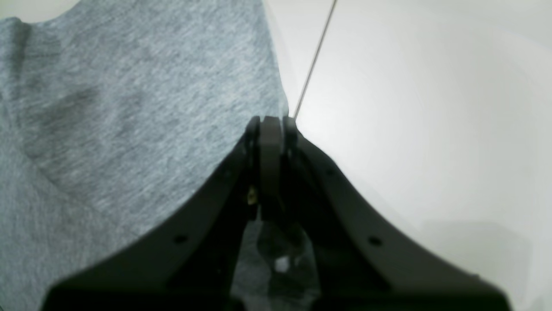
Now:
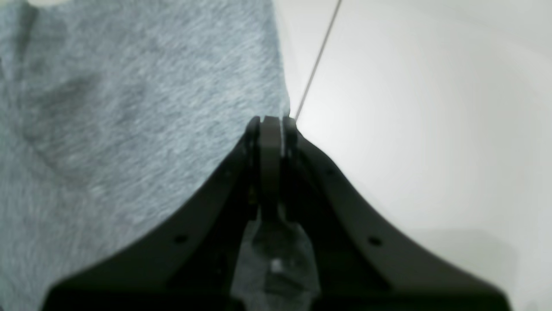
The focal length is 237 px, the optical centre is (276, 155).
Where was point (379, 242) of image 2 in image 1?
on the gripper
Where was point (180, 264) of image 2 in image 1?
on the gripper
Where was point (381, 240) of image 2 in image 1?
on the gripper
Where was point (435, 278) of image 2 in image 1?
on the gripper
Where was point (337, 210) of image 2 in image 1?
on the gripper
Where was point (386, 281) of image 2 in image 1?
on the gripper
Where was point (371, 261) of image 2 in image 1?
on the gripper
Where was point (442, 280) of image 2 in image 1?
on the gripper
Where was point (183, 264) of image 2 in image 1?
on the gripper
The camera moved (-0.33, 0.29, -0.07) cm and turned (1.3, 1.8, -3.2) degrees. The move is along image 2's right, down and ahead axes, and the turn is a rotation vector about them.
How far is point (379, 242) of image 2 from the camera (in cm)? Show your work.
Match in image 1: it moves with the camera, so can't triangulate
Estimated depth ≈ 5.5 cm
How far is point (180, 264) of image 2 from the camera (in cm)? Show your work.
Match in image 1: it moves with the camera, so can't triangulate
Estimated depth ≈ 4.9 cm
